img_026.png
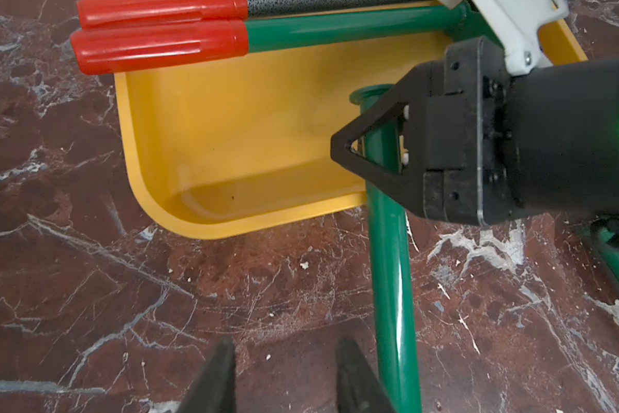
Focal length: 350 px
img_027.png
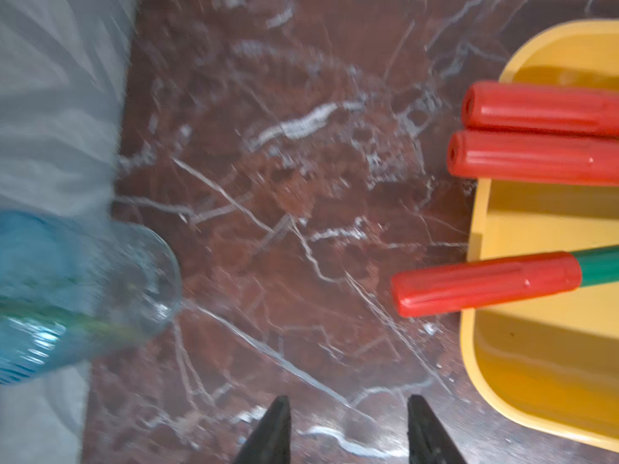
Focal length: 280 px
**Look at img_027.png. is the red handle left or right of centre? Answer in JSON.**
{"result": "right"}

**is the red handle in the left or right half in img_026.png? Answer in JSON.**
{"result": "left"}

